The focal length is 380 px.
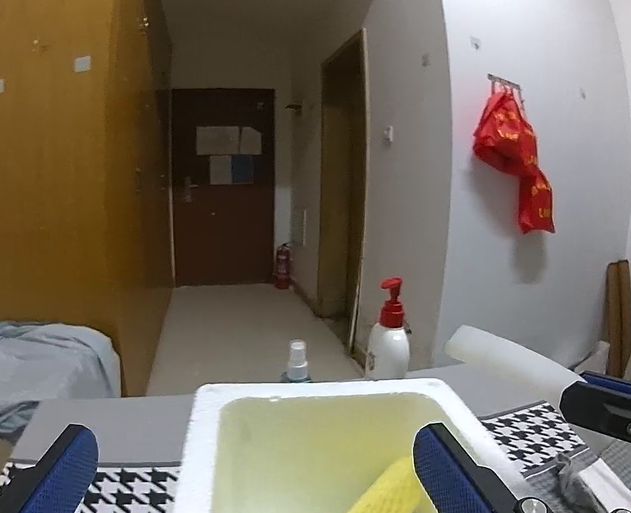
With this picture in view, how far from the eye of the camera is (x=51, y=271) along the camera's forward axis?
1.157 m

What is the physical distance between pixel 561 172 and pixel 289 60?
9.816ft

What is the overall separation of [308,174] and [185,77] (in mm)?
1663

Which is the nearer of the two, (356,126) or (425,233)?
(425,233)

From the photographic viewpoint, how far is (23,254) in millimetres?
1109

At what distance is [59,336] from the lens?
1.104 metres

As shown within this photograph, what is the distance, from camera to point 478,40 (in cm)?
135.7

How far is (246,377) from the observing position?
2038 mm

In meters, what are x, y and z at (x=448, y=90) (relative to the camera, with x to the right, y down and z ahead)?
(0.548, -0.677, 1.379)

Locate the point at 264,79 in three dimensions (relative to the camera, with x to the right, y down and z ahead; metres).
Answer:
(-0.452, -1.848, 3.639)

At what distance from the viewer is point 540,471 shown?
1.178ft

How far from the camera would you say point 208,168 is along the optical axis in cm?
365.0

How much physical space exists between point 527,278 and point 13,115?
7.405ft

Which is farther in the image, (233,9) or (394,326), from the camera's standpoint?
(233,9)

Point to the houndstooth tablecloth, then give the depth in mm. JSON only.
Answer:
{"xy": [115, 498], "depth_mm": 287}

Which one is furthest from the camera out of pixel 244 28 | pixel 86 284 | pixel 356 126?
pixel 244 28

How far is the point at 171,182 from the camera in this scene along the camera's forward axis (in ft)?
11.793

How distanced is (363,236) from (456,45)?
1.232 metres
